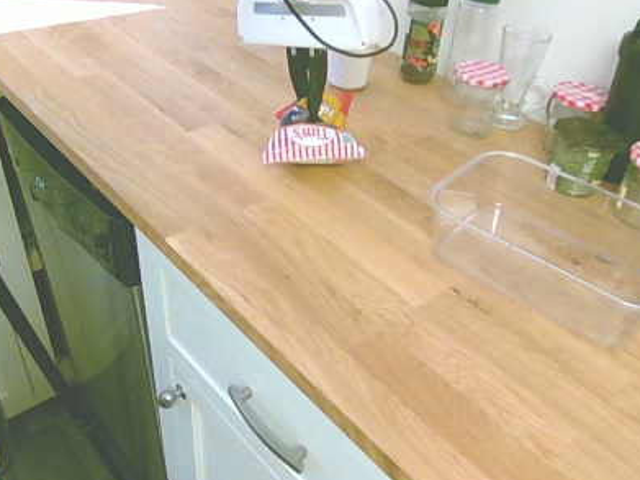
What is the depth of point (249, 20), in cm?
84.0
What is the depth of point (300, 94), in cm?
85.4
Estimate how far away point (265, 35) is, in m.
0.835
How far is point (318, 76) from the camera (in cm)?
82.9
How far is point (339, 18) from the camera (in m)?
0.770
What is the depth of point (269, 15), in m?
0.821
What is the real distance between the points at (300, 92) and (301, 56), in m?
0.047
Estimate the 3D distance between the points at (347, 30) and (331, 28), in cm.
2.4
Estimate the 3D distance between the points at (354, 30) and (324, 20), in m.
0.043
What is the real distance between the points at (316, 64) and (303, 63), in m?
0.028
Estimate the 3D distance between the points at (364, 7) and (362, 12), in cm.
0.7
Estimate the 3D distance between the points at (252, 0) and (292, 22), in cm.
6.7
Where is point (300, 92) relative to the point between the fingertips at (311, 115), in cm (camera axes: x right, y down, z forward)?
-1.4, -2.7, -1.9
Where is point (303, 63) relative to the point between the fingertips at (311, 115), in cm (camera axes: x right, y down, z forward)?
-0.9, -6.3, -3.1
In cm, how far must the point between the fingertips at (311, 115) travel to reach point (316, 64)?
7.6
